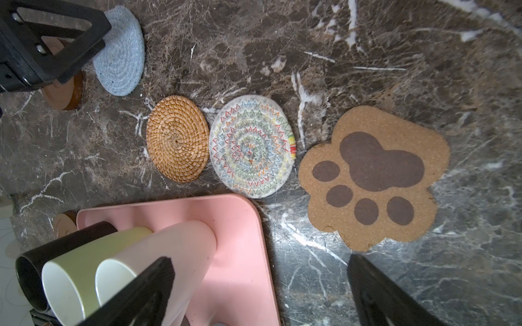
versus the paw coaster at (367, 177), the black mug in camera depth: farther
To avoid the paw coaster at (367, 177), the gripper should sidestep left.
In the image, the black mug is, relative to the orange rattan coaster at (176, 125), on the left.
The vertical direction in the picture that takes the paw coaster at (367, 177) to the black mug is down.
Vertical direction in the photo, the black mug to the orange rattan coaster at (176, 125): up.
